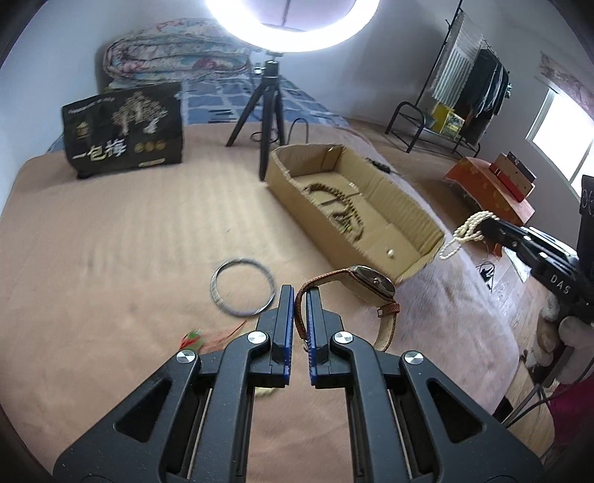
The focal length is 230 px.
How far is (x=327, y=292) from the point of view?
0.862ft

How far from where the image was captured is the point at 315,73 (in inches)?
56.20

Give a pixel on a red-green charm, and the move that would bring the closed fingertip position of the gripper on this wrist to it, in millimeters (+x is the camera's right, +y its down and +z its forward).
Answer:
(193,336), offset (-100, 64, 58)

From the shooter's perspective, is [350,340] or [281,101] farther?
[281,101]

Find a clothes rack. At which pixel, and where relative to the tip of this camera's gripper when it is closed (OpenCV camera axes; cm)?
[464,82], offset (154.4, -144.3, 119.4)

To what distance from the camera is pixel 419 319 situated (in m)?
0.266

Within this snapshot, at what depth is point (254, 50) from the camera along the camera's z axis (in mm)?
794

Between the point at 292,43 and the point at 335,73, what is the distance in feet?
5.217

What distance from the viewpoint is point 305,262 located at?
0.283 meters

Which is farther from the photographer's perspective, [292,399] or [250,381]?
[292,399]

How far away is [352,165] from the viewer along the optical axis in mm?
408

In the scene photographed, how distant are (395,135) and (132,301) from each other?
2.168 meters

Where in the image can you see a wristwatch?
(371, 282)

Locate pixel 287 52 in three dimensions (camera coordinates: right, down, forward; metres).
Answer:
(-0.015, -0.278, 0.269)

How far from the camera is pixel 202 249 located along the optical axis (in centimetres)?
25.8

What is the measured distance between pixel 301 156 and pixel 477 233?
296 mm

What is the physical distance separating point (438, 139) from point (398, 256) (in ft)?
8.828

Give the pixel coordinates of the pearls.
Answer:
(460, 234)

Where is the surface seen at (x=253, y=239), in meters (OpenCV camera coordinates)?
(-0.056, 0.006, 0.288)

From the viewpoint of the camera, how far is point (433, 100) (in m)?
1.596

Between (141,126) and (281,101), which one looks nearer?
(141,126)
